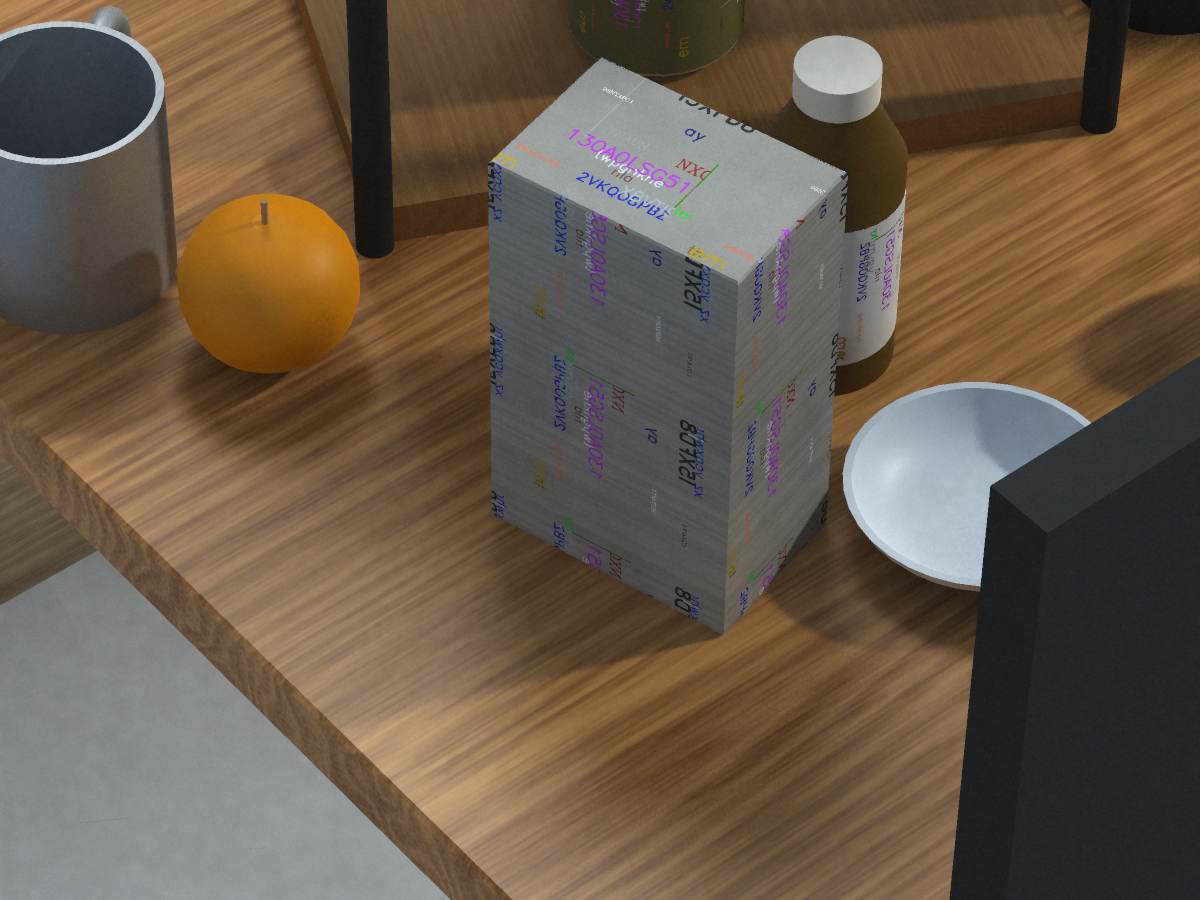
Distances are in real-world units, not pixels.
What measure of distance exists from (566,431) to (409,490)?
8.6 centimetres

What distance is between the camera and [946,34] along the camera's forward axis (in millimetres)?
1789

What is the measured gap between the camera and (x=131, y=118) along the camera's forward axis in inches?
67.28

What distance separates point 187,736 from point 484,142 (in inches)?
34.89

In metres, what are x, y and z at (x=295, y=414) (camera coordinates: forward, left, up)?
(1.671, 0.107, 0.012)

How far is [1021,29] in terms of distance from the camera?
1.791 m

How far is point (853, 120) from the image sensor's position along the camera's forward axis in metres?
1.601

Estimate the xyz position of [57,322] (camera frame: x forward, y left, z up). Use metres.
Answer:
(1.693, 0.193, 0.045)

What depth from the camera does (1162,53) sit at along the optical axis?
180.8cm

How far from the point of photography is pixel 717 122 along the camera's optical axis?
1533 mm

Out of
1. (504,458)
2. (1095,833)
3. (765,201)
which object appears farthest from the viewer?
(504,458)

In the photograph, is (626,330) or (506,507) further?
(506,507)

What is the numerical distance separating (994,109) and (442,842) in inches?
15.40

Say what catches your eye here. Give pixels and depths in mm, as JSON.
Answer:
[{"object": "box", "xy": [663, 341], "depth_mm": 1521}]

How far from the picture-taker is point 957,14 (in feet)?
5.895

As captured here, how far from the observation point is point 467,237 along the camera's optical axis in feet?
5.690

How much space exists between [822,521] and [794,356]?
0.103 meters

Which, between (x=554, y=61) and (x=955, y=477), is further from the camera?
(x=554, y=61)
